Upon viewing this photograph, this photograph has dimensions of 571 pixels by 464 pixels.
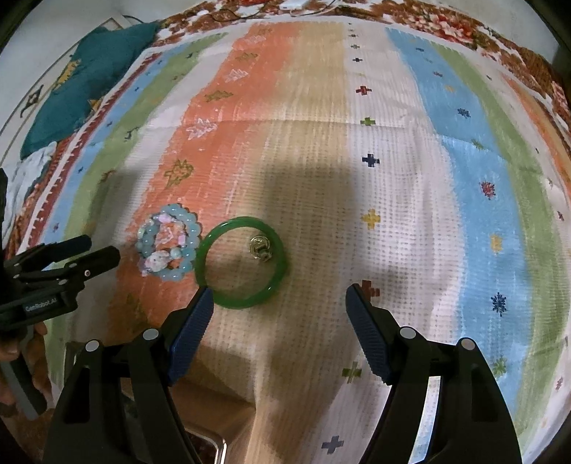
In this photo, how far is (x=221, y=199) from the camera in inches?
7.71

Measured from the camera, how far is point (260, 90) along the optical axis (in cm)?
25.5

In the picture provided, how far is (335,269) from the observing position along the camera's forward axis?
160mm

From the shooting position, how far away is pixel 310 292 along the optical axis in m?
0.156

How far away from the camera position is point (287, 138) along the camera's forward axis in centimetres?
21.3

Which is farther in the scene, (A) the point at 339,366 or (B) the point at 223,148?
(B) the point at 223,148

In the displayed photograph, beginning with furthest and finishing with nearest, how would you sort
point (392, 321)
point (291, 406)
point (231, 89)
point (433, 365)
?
point (231, 89)
point (291, 406)
point (392, 321)
point (433, 365)

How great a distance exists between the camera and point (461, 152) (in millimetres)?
179

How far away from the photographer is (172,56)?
1.280ft

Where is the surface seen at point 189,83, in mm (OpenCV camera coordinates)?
(-164, -255, 298)

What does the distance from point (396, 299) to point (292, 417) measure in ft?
0.373

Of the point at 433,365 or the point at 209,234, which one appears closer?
the point at 433,365

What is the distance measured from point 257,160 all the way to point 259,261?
0.099 metres

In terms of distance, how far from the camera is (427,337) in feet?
0.410

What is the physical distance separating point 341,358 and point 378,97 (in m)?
0.277

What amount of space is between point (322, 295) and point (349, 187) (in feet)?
0.303

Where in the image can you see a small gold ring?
(260, 247)

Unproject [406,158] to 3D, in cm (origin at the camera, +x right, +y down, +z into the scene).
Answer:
(11.5, -7.0, 18.3)
